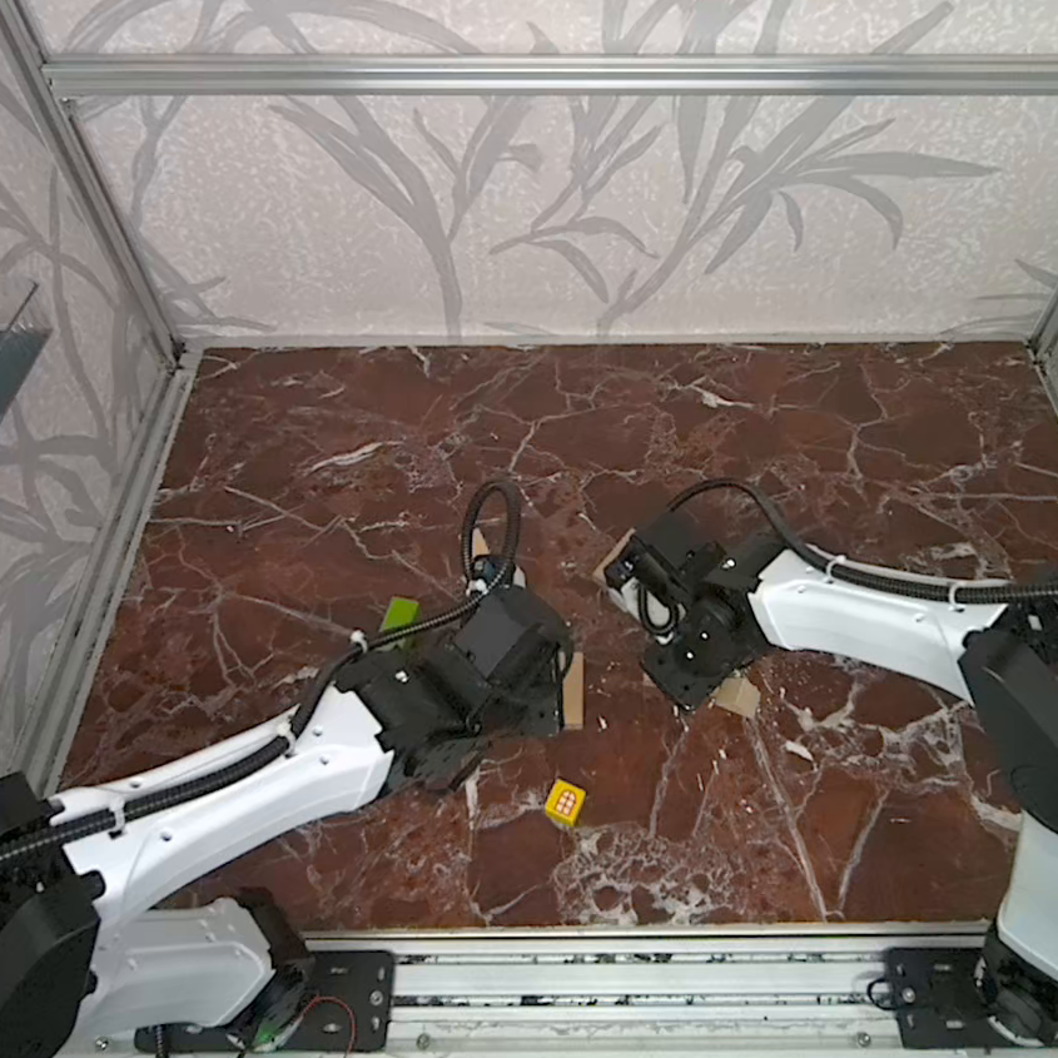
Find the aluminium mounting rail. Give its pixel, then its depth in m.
(437, 1004), 0.764 m
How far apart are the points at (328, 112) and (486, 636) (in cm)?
66.4
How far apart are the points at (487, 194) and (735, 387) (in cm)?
40.0
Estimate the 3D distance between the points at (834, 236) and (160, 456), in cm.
88.7
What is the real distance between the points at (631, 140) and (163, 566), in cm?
71.3
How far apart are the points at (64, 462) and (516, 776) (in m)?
0.625
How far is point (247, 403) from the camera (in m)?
1.177
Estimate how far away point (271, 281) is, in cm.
120.2
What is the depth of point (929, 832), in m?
0.844
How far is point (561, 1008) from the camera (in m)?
0.763
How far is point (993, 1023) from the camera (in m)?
0.732
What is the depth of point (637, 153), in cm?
106.9
